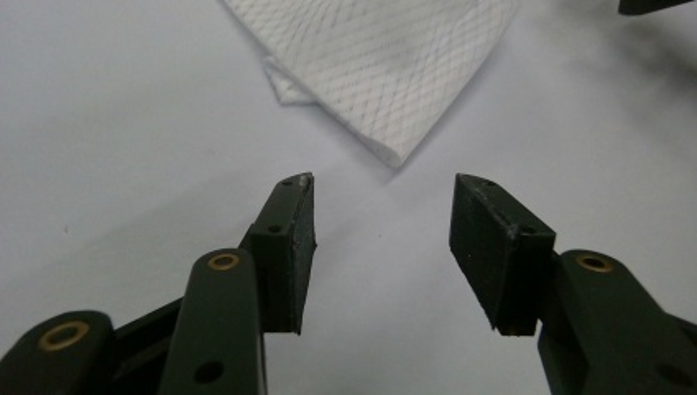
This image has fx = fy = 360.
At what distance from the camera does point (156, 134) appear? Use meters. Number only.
0.151
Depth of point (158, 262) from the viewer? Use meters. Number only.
0.132
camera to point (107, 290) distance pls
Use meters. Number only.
0.124
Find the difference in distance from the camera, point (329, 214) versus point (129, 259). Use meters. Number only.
0.027
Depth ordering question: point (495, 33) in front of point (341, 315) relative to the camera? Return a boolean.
False
